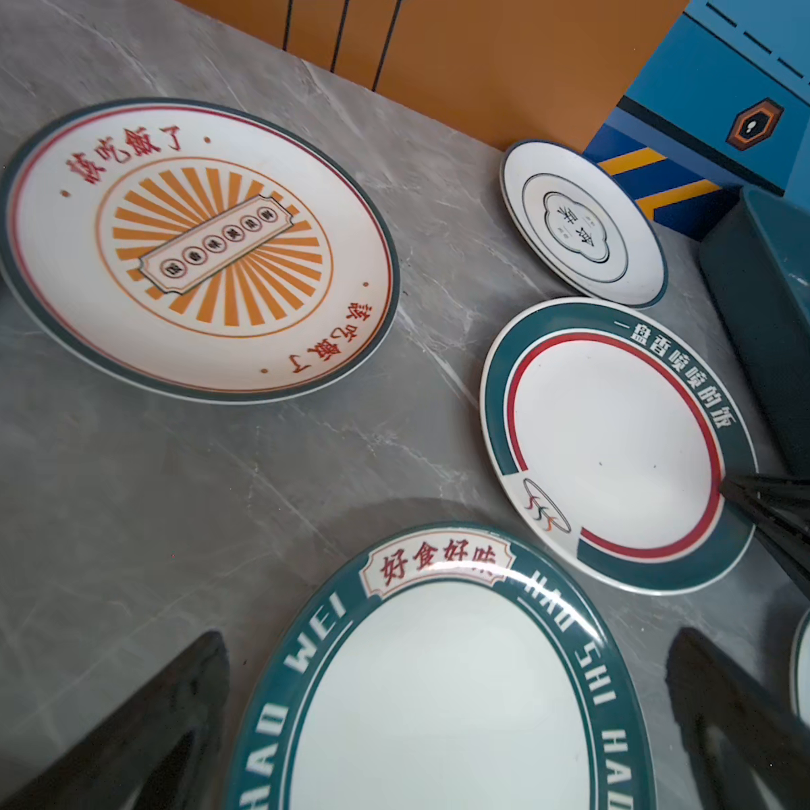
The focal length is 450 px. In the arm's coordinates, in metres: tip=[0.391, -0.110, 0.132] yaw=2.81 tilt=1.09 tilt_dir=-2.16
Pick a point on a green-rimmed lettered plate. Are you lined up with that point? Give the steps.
Green-rimmed lettered plate: at (437, 702)
Spot straight below the gripper: (332, 676)
Error right in the image ≈ 0.046 m
Error up in the image ≈ -0.008 m
Image right, in the arm's axes = (cos(yaw), sin(yaw)) = (cos(2.81), sin(2.81)) = (-0.946, 0.326)
Image up, in the arm's axes = (-sin(yaw), cos(yaw)) = (-0.326, -0.946)
Move = error right * image right + error up * image up = 0.046 * (-0.946, 0.326) + (-0.008) * (-0.326, -0.946) = (-0.041, 0.023) m
Target = tip + move = (0.391, -0.110) + (-0.041, 0.023) = (0.350, -0.087) m
Distance to move = sqrt((-0.041)^2 + 0.023^2) = 0.047 m
Lined up (within 0.02 m)? 0.047 >= 0.02, so no
